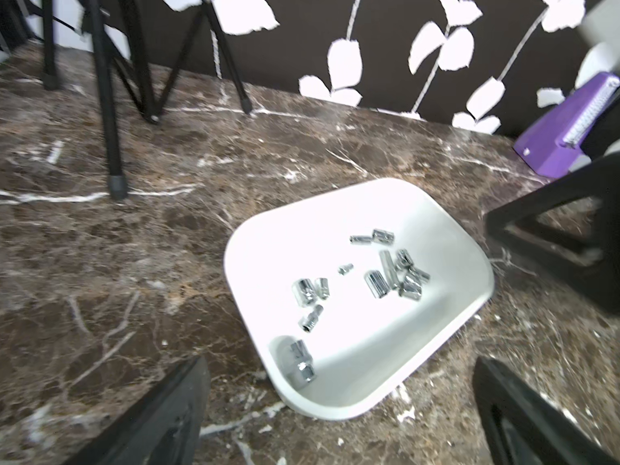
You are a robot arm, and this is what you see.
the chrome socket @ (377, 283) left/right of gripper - Right.
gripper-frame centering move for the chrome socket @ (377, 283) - Right 3.7 cm and down 11.2 cm.
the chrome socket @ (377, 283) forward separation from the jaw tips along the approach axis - 17.8 cm.
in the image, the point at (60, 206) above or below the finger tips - Above.
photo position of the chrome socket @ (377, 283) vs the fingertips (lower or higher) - Higher.
